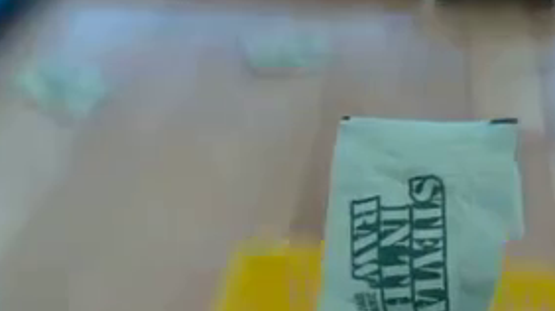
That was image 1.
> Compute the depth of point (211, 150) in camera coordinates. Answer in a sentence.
It's about 0.393 meters away.
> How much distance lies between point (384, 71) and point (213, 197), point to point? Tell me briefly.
Straight line: 0.156 meters.
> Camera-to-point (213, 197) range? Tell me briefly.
0.359 meters or so.
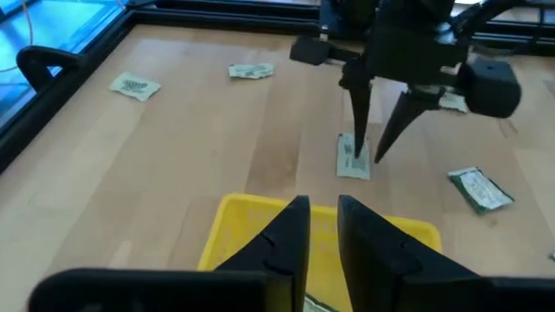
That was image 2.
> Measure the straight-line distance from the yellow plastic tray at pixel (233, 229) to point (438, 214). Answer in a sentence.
I'd say 0.188 meters.
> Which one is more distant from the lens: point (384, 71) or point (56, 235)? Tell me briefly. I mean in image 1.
Probably point (384, 71).
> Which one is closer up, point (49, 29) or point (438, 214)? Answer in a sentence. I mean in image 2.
That would be point (438, 214).
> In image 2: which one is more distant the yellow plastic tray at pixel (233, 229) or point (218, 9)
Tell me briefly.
Point (218, 9), by depth.
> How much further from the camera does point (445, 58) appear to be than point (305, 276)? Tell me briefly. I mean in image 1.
0.198 meters behind.
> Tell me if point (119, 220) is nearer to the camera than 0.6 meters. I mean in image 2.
yep
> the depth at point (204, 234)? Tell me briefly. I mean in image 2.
Close to 0.269 meters.
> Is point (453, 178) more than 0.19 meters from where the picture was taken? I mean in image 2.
yep
